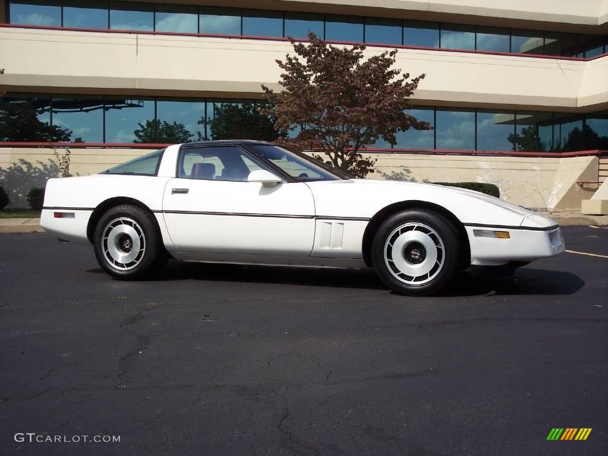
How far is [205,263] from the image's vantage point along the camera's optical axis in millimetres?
6664

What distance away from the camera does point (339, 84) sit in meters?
14.7

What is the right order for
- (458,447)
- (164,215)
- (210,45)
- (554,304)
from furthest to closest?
(210,45) > (164,215) > (554,304) > (458,447)

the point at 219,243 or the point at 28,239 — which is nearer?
the point at 219,243

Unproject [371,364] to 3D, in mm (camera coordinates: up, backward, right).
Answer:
(-744, -3166, 366)

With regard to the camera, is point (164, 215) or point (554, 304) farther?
point (164, 215)

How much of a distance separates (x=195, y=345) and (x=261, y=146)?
264 centimetres

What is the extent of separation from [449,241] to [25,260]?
522cm

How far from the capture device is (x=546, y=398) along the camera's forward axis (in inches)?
106

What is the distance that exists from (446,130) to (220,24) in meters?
9.21

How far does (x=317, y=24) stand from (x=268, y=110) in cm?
756

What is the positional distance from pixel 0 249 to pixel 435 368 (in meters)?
7.39

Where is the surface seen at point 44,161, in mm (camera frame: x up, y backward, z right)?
(2114, -18438, -8222)

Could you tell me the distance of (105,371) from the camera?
3.07 meters

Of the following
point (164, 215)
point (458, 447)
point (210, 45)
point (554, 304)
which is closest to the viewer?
point (458, 447)

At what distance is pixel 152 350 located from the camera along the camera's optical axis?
3422 millimetres

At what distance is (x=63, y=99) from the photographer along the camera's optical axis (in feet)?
64.6

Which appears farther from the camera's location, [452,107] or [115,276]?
[452,107]

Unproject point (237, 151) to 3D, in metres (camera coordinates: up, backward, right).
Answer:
(0.74, -5.63, -0.64)

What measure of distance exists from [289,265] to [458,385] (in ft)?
8.59

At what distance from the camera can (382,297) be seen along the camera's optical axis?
4.93 metres

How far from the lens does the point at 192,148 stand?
5.84 m

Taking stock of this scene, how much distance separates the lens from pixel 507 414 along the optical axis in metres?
2.52
